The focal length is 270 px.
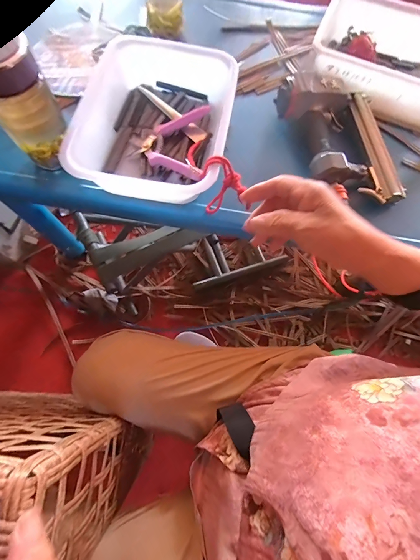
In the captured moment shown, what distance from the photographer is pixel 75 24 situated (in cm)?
54.2

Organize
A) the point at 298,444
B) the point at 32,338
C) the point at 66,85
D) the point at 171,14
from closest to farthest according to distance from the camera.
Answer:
the point at 298,444
the point at 66,85
the point at 171,14
the point at 32,338

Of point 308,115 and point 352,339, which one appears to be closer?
point 308,115

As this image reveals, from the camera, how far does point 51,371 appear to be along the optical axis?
77.8cm

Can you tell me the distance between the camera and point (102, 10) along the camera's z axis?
54.7cm

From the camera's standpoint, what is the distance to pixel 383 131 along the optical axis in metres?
0.491

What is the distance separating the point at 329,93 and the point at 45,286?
0.850 metres

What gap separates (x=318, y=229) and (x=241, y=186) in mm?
168

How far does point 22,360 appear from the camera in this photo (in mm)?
776

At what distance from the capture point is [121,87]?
18.26 inches

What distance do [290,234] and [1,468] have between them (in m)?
0.298

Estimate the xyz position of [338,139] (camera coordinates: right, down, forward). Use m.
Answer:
(0.217, -0.237, 0.461)

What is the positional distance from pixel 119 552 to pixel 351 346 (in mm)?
751

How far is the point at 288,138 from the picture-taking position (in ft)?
1.543

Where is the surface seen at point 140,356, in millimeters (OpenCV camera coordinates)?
(-108, 118, 421)

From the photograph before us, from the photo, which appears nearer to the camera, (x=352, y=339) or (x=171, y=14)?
(x=171, y=14)

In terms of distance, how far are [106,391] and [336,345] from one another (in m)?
0.698

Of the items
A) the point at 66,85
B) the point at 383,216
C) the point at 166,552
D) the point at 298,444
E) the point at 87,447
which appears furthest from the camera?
the point at 66,85

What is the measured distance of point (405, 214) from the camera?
430 mm

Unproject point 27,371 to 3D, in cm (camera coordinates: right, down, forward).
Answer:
(-51.1, 25.7, 76.2)

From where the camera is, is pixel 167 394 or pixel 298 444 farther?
pixel 167 394

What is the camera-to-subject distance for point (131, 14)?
54.4 cm

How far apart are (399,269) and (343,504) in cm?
18.9
